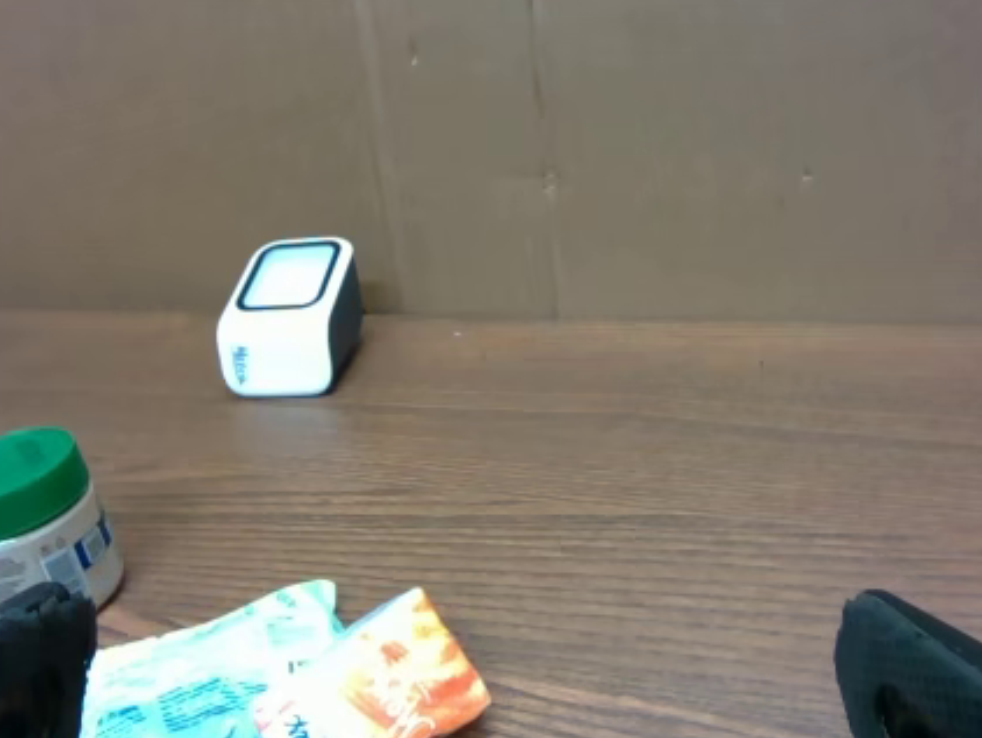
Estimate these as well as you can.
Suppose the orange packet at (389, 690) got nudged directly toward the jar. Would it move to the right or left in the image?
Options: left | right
left
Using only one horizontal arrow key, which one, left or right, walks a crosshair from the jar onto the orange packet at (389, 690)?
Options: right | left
right
